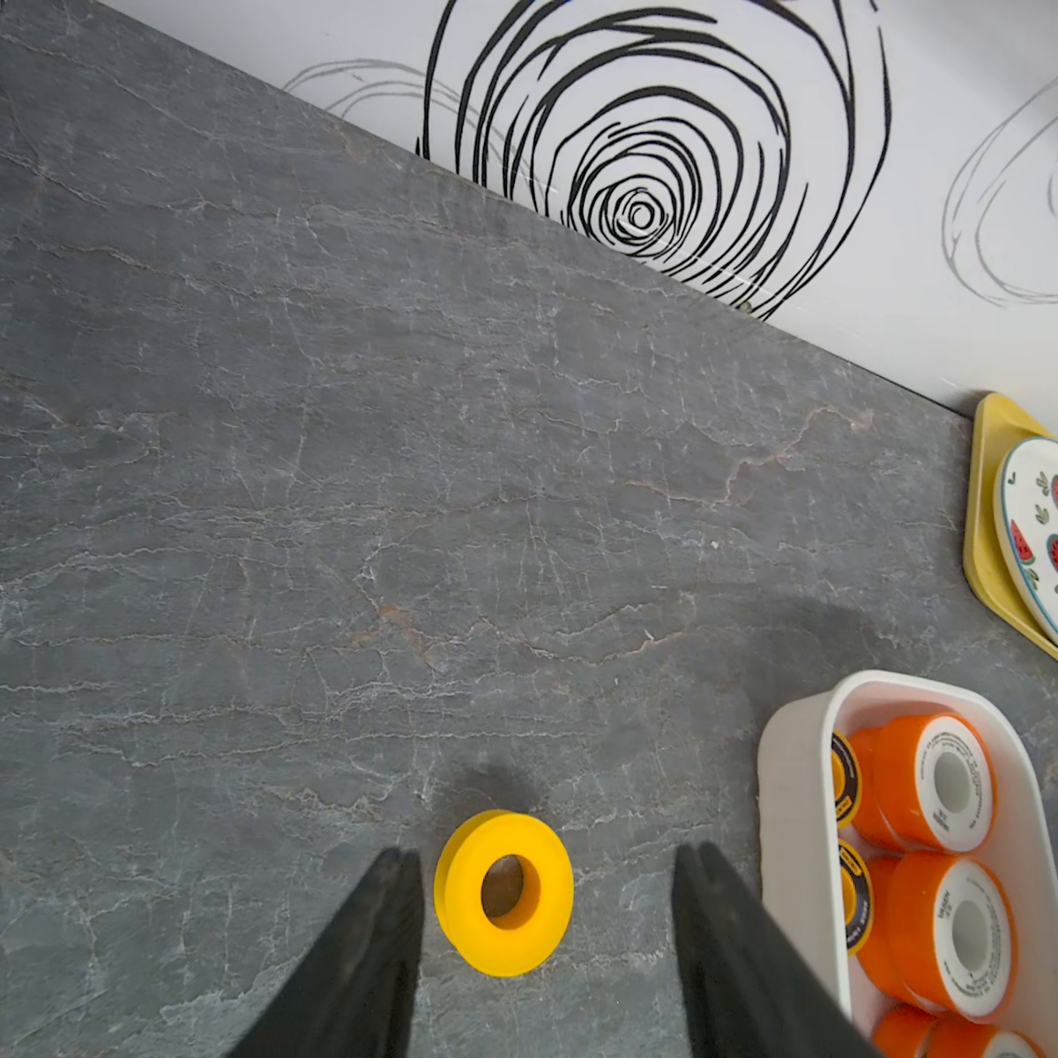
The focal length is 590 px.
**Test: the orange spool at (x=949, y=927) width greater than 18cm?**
no

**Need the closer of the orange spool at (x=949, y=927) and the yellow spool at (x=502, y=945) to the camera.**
yellow spool

